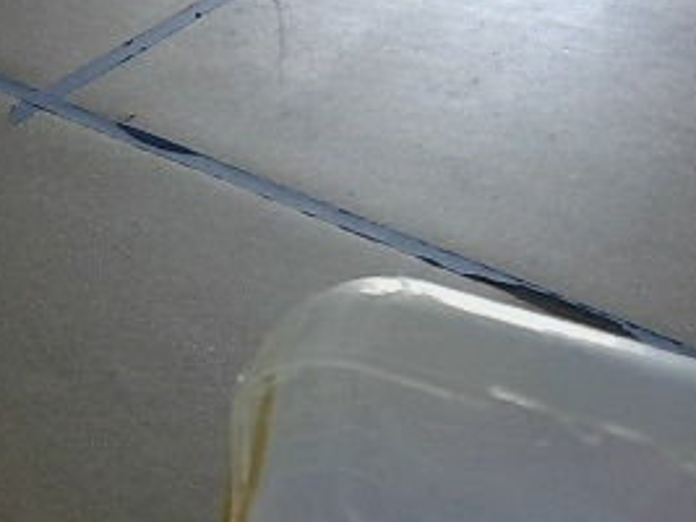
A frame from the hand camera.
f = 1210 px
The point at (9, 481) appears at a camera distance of 32 centimeters.
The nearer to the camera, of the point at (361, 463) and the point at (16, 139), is the point at (361, 463).
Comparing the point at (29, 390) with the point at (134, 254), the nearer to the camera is the point at (29, 390).
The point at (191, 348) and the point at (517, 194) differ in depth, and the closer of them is the point at (191, 348).
